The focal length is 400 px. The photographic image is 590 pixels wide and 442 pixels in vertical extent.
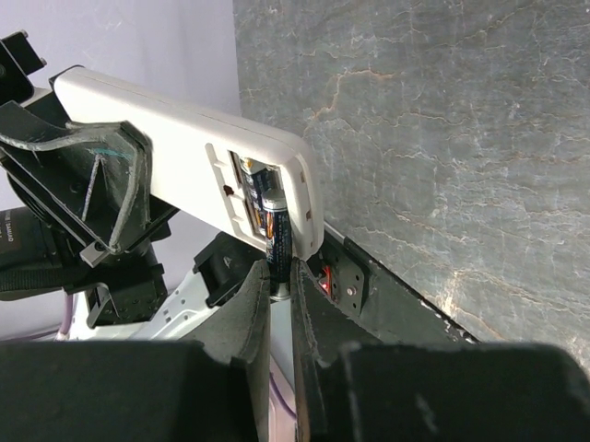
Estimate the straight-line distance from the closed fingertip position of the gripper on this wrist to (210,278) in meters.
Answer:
0.311

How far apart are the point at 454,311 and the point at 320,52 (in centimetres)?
28.4

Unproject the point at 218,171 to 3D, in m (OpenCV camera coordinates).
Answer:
(-0.027, -0.017, 0.139)

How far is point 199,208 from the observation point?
164mm

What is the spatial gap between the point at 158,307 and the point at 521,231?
300mm

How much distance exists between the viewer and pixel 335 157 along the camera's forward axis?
0.438m

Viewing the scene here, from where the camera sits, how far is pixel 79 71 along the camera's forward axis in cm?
16.8

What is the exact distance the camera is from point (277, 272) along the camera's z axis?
0.139 m

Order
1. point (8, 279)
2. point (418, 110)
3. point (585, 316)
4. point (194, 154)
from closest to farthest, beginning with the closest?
point (194, 154)
point (585, 316)
point (8, 279)
point (418, 110)

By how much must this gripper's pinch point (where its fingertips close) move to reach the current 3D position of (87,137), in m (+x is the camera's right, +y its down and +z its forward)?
(-0.082, -0.052, 0.014)

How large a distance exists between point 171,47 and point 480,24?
0.495m

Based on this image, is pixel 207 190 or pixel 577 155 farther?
pixel 577 155

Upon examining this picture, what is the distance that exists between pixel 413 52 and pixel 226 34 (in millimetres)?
426

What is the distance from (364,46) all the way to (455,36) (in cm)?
9.8

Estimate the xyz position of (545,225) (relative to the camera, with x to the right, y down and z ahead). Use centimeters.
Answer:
(15.5, 0.3, 24.9)

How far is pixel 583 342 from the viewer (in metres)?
0.246

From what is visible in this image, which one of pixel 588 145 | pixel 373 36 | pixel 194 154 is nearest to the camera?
pixel 194 154

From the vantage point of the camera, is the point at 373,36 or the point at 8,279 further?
the point at 373,36

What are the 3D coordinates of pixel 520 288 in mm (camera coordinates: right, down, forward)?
(154, 47, 275)

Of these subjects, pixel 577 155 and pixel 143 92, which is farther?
pixel 577 155

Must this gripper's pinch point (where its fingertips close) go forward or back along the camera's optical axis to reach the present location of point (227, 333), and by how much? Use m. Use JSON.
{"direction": "back", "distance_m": 0.070}

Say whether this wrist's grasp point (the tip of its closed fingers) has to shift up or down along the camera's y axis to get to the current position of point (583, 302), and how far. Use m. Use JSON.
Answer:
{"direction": "down", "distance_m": 0.031}

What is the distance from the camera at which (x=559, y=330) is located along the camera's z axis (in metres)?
0.258

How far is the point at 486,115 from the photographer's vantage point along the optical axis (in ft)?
0.873

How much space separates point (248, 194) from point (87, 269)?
0.217 m

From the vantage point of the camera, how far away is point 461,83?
276mm

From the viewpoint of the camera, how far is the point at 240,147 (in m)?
0.124
